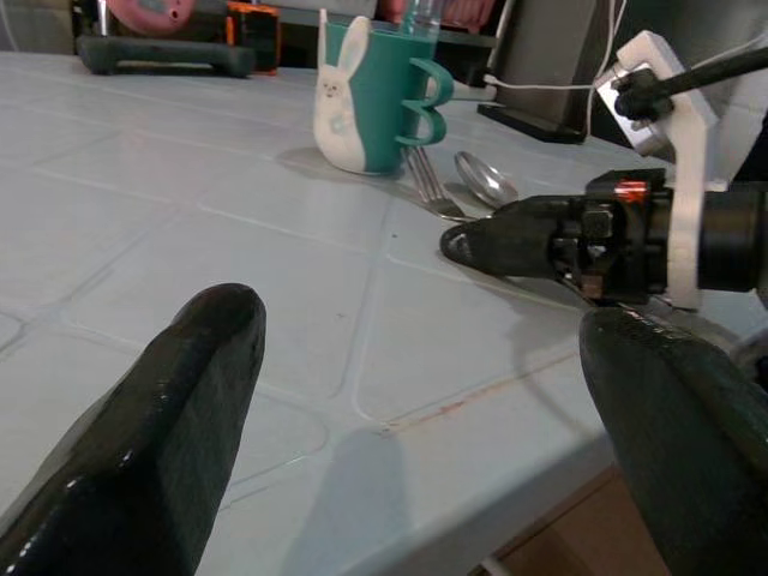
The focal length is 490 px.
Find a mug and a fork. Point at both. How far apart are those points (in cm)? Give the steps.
Mug: at (375, 72), depth: about 31.1 cm
Fork: at (433, 195), depth: about 32.3 cm
Difference in the image plane: about 8.6 cm
Depth difference = 32.3 - 31.1 = 1.2 cm
Total distance = sqrt(difference in the image plane^2 + depth difference^2) = sqrt(8.6^2 + 1.2^2) = 8.7 cm
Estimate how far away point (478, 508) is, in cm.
13.3
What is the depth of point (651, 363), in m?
0.077
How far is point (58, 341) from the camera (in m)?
0.163
